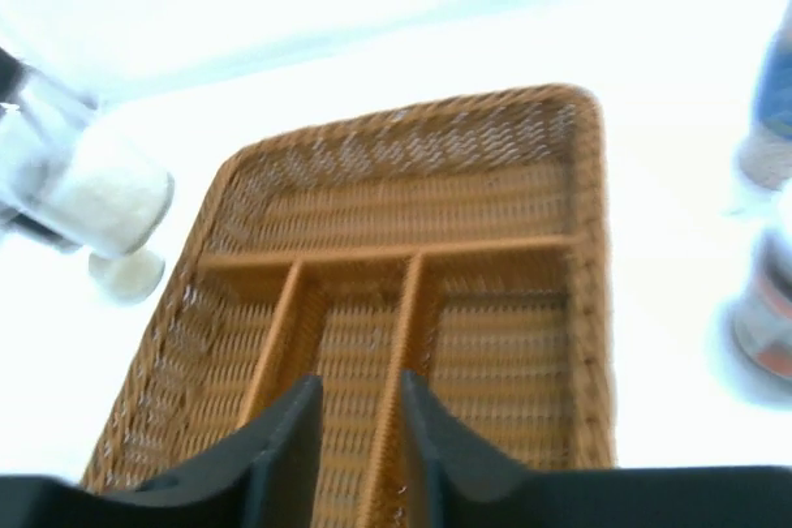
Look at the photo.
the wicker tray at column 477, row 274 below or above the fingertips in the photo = above
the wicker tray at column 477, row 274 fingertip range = 18 cm
